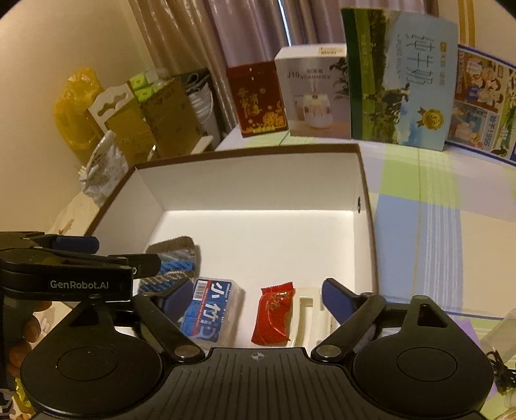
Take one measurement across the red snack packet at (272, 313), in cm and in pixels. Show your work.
Actual span ≈ 3.3 cm
Edges: (257, 311), (288, 315)
Span in pixels = √((288 − 257)² + (315 − 311)²) = 31 px
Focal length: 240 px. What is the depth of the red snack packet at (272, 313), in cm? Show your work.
Distance from the camera = focal length × actual span ÷ span in pixels = 240 × 3.3 ÷ 31 = 25.5 cm
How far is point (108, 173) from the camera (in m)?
0.909
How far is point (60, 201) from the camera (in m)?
1.144
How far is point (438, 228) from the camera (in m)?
0.277
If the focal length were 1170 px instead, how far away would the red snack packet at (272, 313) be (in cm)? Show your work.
Distance from the camera = focal length × actual span ÷ span in pixels = 1170 × 3.3 ÷ 31 = 124.5 cm
